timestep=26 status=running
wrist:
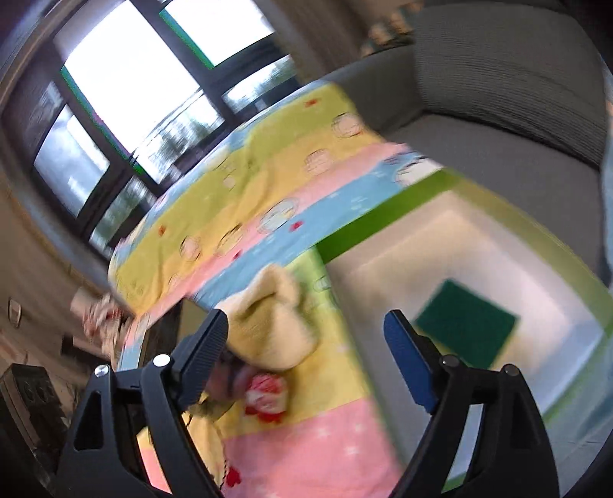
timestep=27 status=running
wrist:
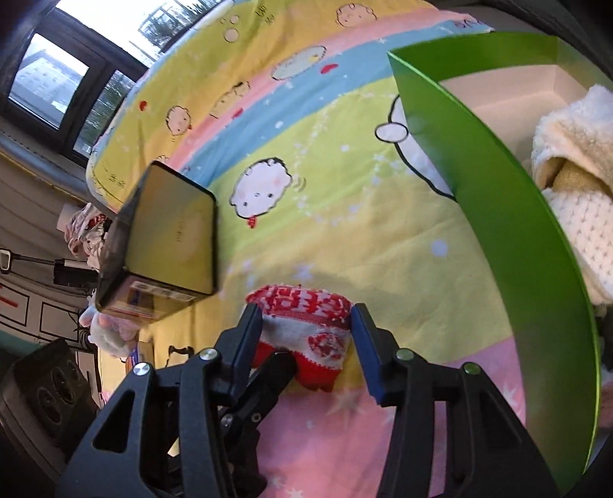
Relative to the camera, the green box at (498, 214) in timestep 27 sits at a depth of 7.4 cm.
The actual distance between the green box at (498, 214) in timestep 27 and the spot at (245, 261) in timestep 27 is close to 18.5 cm.
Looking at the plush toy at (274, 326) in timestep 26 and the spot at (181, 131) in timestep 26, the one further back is the spot at (181, 131) in timestep 26.
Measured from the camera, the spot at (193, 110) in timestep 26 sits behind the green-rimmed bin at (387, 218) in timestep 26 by 75.5 cm.
